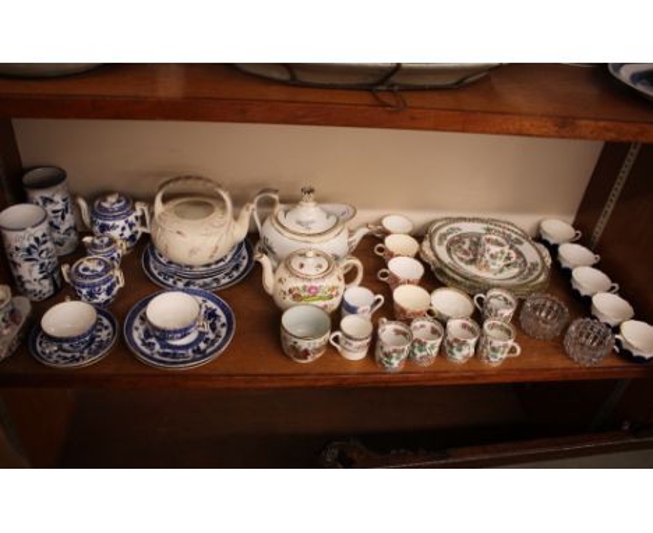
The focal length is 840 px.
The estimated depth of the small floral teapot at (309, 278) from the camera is 1.47 metres.
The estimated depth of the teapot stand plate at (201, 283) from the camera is 1.57 metres.
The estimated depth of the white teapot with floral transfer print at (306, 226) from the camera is 1.51 metres.
